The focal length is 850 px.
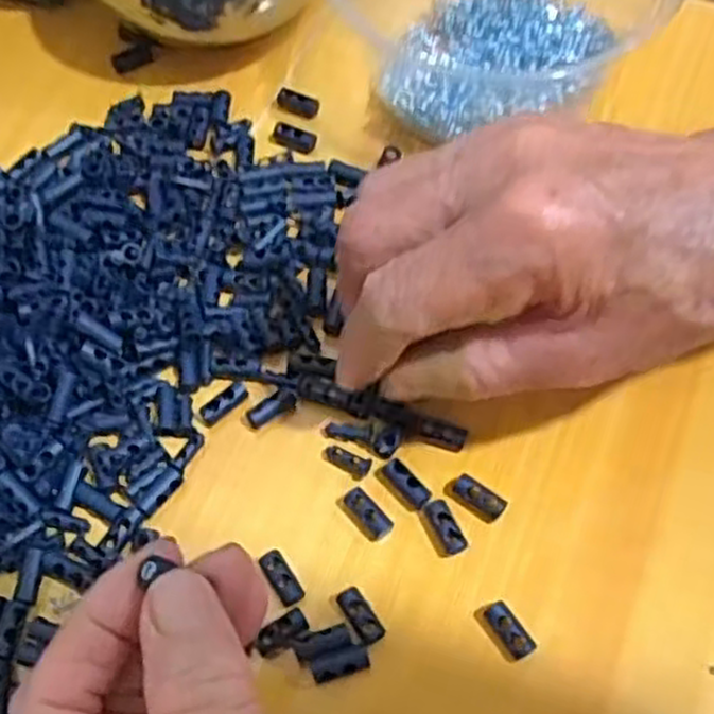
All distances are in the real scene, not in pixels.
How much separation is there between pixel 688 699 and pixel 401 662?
86 mm

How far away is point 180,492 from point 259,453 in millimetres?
31

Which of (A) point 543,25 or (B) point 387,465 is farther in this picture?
(A) point 543,25

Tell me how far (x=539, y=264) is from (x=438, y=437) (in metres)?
0.097

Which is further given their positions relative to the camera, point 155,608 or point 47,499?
point 47,499

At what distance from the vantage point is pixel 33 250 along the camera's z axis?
0.322 meters

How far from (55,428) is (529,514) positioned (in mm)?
167

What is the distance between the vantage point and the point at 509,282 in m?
0.224

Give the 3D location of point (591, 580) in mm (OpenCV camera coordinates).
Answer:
(76, 74, 274)

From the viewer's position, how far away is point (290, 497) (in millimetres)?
293

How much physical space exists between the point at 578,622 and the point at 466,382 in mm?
85

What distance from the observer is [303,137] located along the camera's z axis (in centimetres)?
37.5

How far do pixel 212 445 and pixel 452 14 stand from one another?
232mm

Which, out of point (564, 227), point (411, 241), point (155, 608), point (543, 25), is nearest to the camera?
point (155, 608)

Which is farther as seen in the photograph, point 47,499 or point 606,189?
point 47,499

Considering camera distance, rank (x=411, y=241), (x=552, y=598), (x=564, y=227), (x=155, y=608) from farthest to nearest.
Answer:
(x=552, y=598) → (x=411, y=241) → (x=564, y=227) → (x=155, y=608)

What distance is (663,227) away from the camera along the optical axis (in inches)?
8.95

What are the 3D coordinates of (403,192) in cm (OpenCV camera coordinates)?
(1.2, -4.5, 24.8)

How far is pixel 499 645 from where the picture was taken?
0.856 feet

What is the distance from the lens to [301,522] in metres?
0.287

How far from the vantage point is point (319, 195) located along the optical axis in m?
0.355

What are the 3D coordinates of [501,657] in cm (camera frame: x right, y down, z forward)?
(4.5, 9.4, 25.9)

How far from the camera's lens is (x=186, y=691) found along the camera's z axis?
16.6 cm
